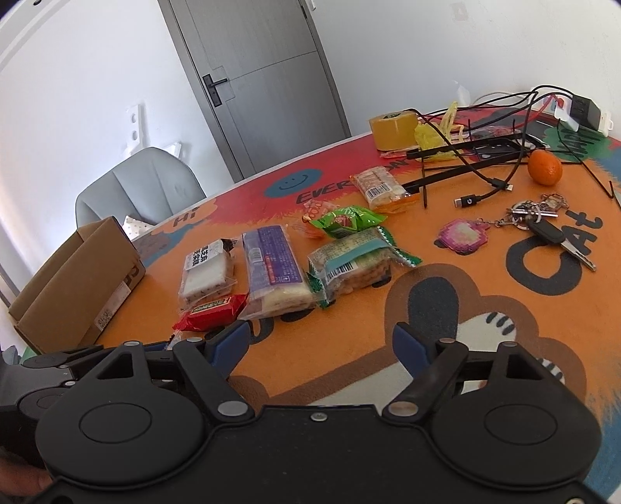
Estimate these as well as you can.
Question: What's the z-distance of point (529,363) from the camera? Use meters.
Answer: 0.069

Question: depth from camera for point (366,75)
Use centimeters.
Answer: 123.4

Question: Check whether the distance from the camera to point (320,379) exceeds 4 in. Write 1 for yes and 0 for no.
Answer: 1

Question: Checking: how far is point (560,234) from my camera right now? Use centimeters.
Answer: 17.8

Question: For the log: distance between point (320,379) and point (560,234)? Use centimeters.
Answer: 22.1

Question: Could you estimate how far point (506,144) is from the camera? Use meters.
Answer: 0.331

